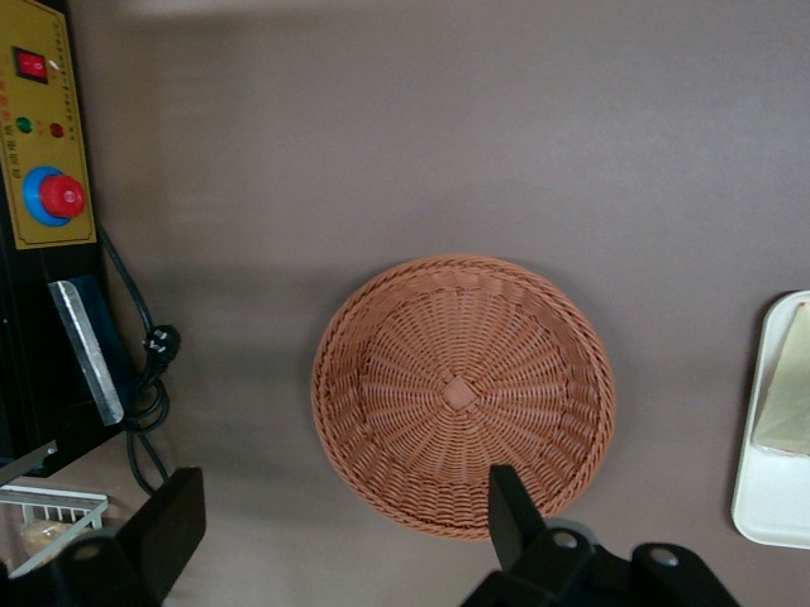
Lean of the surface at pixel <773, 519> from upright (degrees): 81
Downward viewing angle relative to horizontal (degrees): 75
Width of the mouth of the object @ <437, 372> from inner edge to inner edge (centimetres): 27.4
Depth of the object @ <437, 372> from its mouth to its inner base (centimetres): 4.4
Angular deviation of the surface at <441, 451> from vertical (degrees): 89
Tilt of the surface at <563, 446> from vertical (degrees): 40
